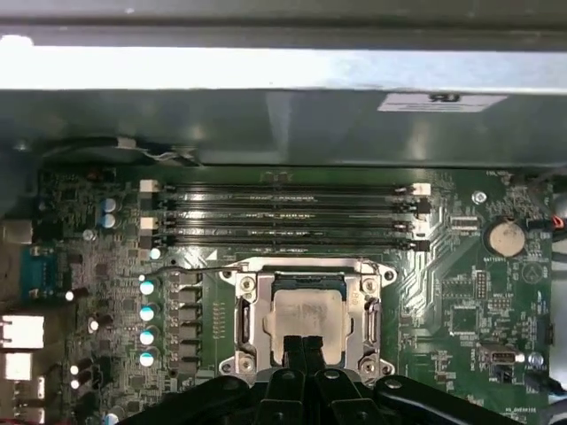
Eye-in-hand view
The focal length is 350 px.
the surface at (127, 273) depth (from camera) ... 20.6 centimeters
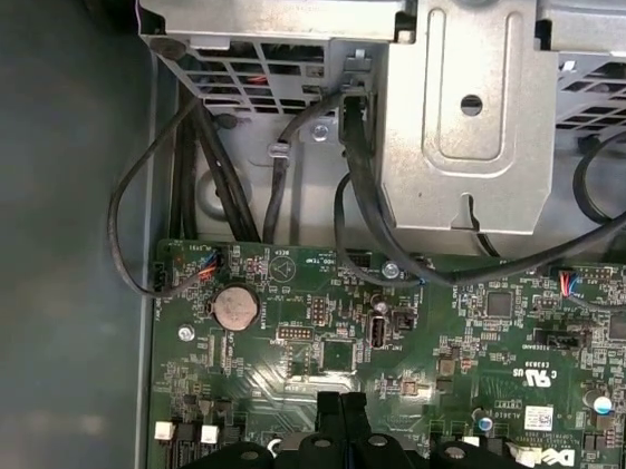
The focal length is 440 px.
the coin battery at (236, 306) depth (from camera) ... 20.2 centimeters
